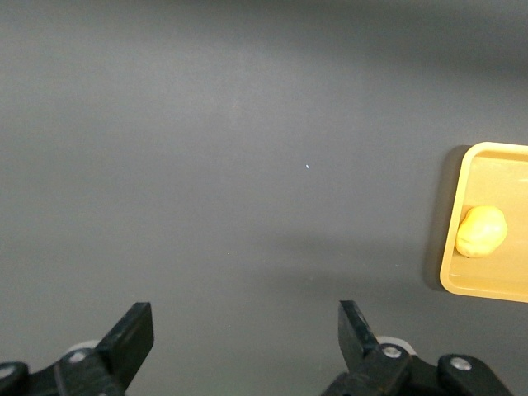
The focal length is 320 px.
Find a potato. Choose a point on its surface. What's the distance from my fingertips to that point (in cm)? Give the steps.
Where the fingertips would meet: at (246, 322), depth ≈ 16.4 cm
Potato: at (481, 232), depth ≈ 51.3 cm
Ahead = object depth - fingertip depth = 51.3 - 16.4 = 34.9 cm
Right of the fingertips ≈ 35.8 cm
Down from the fingertips ≈ -1.3 cm
Total distance = sqrt(ahead^2 + right^2 + down^2) = sqrt(34.9^2 + 35.8^2 + (-1.3)^2) = 50.0 cm
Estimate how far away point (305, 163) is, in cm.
56.2
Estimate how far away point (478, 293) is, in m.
0.56
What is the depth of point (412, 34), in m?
0.52
